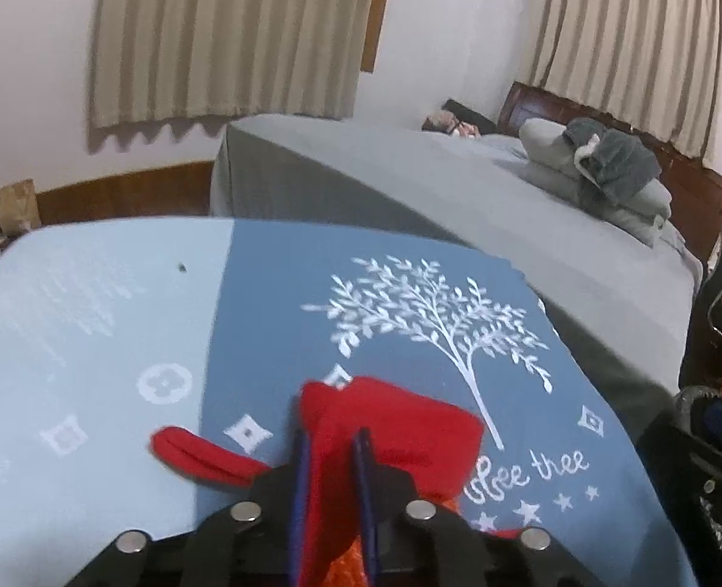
> Estimate depth: point column 368, row 361. [millimetres] Roughly is fine.
240 mm
> What's the distance from my viewpoint to the blue tree-print tablecloth at column 423, row 342? [millimetres] Roughly is fine.
270 mm
> Give the 3D distance separating the red cloth bag at column 411, row 422 and point column 338, row 365. [millimetres] Roughly is fine.
91 mm
> I want to know how far point column 463, row 394 is from the blue tree-print tablecloth at column 423, row 342. [millimetres] Roughly is fine.
52 mm
> Work out how far the red cloth bag at column 411, row 422 is from the camera's viewpoint. [millimetres] Roughly is fine.
148 mm
